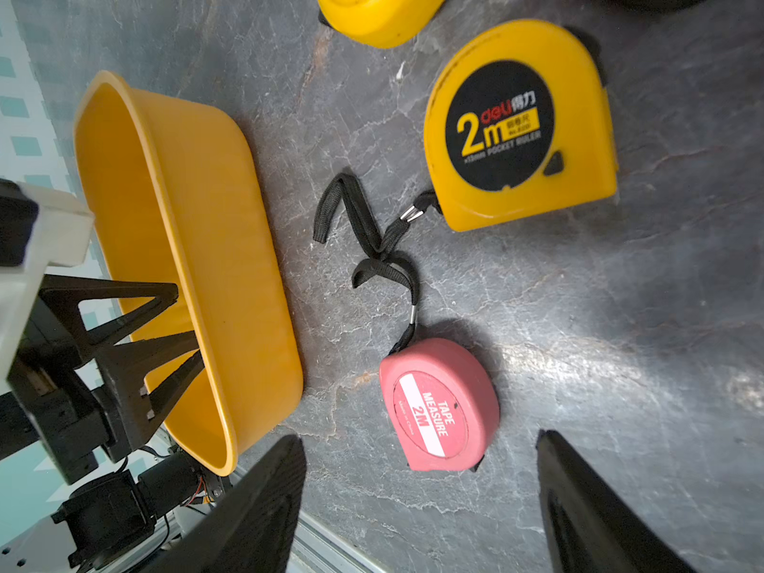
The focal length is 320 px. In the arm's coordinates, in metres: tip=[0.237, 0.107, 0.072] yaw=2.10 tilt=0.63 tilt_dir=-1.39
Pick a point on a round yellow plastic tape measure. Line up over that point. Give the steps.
Round yellow plastic tape measure: at (517, 122)
Where the gripper would land: (502, 361)
Error right in the image ≈ 0.009 m
Error up in the image ≈ 0.091 m
Image right, in the arm's axes = (cos(yaw), sin(yaw)) = (cos(2.10), sin(2.10)) = (-0.505, 0.863)
Image up, in the arm's axes = (-sin(yaw), cos(yaw)) = (-0.863, -0.505)
Move = error right × image right + error up × image up = 0.009 × (-0.505, 0.863) + 0.091 × (-0.863, -0.505) = (-0.083, -0.038) m
Target = tip + move = (0.237, 0.107) + (-0.083, -0.038) = (0.154, 0.069) m
Distance to move = √((-0.083)² + (-0.038)²) = 0.091 m
Lined up before the move (within 0.02 m)? 0.091 ≥ 0.02, so no
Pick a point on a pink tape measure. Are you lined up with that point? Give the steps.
Pink tape measure: at (438, 390)
Where the gripper would land: (502, 361)
Error right in the image ≈ -0.022 m
Error up in the image ≈ -0.012 m
Image right, in the arm's axes = (cos(yaw), sin(yaw)) = (cos(2.10), sin(2.10)) = (-0.505, 0.863)
Image up, in the arm's axes = (-sin(yaw), cos(yaw)) = (-0.863, -0.505)
Move = error right × image right + error up × image up = -0.022 × (-0.505, 0.863) + (-0.012) × (-0.863, -0.505) = (0.021, -0.013) m
Target = tip + move = (0.237, 0.107) + (0.021, -0.013) = (0.258, 0.094) m
Distance to move = √(0.021² + (-0.013)²) = 0.025 m
Lined up (within 0.02 m)? 0.025 ≥ 0.02, so no
